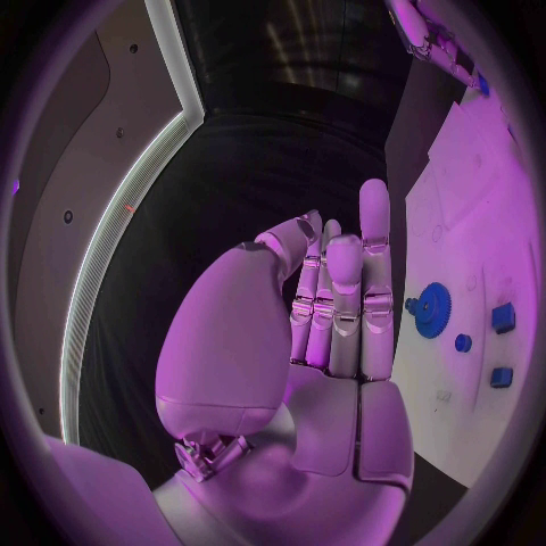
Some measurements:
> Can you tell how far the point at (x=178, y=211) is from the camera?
~74.4 cm
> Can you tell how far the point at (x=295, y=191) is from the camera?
~64.3 cm
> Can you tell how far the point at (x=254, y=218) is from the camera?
~63.2 cm
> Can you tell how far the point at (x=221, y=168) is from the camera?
~77.5 cm
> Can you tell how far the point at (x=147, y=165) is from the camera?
~85.3 cm
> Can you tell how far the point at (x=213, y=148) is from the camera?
~86.7 cm
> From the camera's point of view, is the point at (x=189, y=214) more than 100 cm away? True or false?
false
